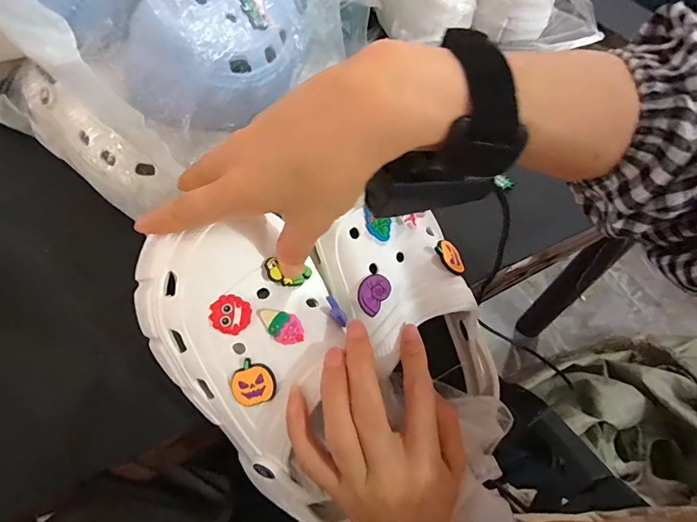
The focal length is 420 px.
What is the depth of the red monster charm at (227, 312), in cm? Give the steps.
Edge pixels: (209, 314), (252, 314)
Actual size ≈ 2.6 cm
Size in the image = 252 − 209 = 43 px
Distance from the camera = focal length × actual size ÷ size in the image = 420 × 2.6 ÷ 43 = 25.4 cm
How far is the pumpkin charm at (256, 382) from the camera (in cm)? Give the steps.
Edge pixels: (249, 358), (249, 407)
Actual size ≈ 3.0 cm
Size in the image = 407 − 358 = 49 px
Distance from the camera = focal length × actual size ÷ size in the image = 420 × 3.0 ÷ 49 = 25.7 cm
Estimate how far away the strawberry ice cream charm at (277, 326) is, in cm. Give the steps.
Edge pixels: (257, 311), (303, 339)
Actual size ≈ 3.3 cm
Size in the image = √((303 − 257)² + (339 − 311)²) = 54 px
Distance from the camera = focal length × actual size ÷ size in the image = 420 × 3.3 ÷ 54 = 25.7 cm
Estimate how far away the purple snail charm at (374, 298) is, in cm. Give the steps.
Edge pixels: (385, 276), (362, 311)
Actual size ≈ 2.8 cm
Size in the image = √((385 − 362)² + (311 − 276)²) = 42 px
Distance from the camera = focal length × actual size ÷ size in the image = 420 × 2.8 ÷ 42 = 28.0 cm
